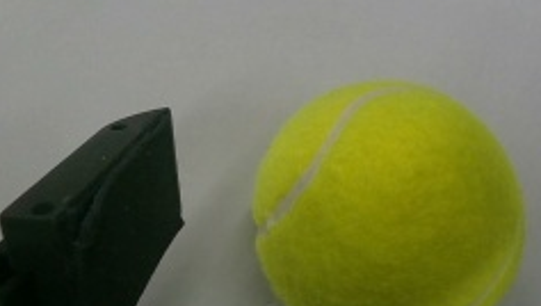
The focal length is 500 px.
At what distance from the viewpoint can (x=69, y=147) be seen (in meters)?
0.148

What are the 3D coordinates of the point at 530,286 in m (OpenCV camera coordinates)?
(0.088, 0.046, 0.160)

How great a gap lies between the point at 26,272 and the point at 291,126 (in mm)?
63

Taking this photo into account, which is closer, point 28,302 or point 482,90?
point 28,302

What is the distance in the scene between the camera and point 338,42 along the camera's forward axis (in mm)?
174

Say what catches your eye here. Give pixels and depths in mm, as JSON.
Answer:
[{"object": "ball", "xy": [391, 218], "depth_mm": 94}]

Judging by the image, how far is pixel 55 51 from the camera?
155 millimetres

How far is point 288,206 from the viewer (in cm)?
10.5

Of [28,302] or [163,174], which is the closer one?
[28,302]

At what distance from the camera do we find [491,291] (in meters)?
0.102

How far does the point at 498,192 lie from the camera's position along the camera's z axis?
0.325ft

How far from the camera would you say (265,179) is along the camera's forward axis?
114 mm

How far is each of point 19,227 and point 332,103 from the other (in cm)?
6.6

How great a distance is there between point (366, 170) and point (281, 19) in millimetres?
92

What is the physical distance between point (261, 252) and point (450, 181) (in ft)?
0.154

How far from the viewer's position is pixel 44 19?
0.158m

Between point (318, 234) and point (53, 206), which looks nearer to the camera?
point (53, 206)

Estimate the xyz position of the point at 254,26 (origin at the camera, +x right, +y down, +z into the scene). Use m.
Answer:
(-0.005, -0.044, 0.170)
